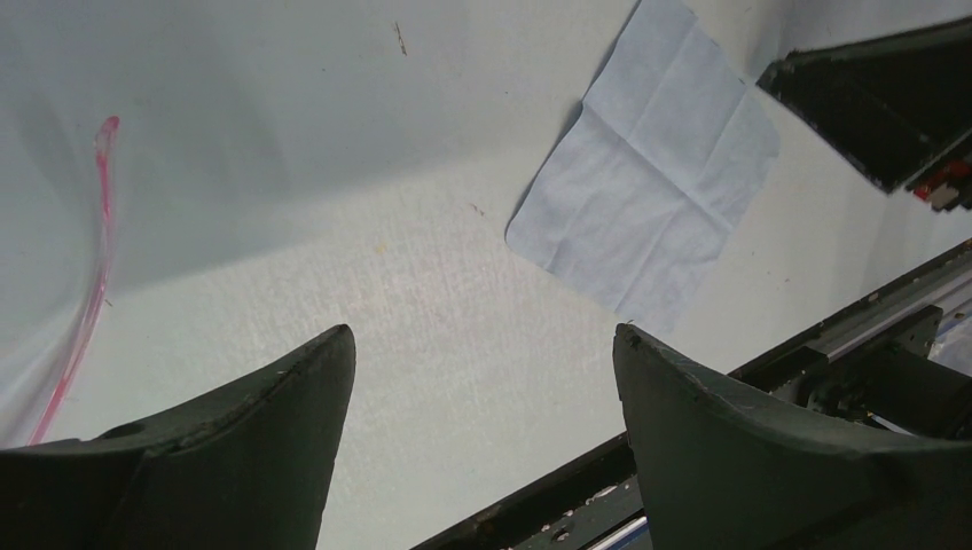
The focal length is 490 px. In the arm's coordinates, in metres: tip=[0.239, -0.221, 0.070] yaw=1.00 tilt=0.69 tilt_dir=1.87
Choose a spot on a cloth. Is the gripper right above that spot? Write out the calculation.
Cloth: pixel (652, 172)
Where the gripper would land: (412, 271)
Error right in the image ≈ 0.127 m
Error up in the image ≈ 0.030 m
Image right, in the arm's axes = (cos(yaw), sin(yaw)) = (cos(1.00), sin(1.00)) = (0.540, 0.841)
Image up, in the arm's axes = (-sin(yaw), cos(yaw)) = (-0.841, 0.540)
Move = error right * image right + error up * image up = 0.127 * (0.540, 0.841) + 0.030 * (-0.841, 0.540) = (0.043, 0.123) m
Goal = tip + move = (0.239, -0.221) + (0.043, 0.123) = (0.282, -0.098) m
Distance to move = sqrt(0.043^2 + 0.123^2) = 0.130 m
Lined up (within 0.02 m)? 0.130 >= 0.02, so no
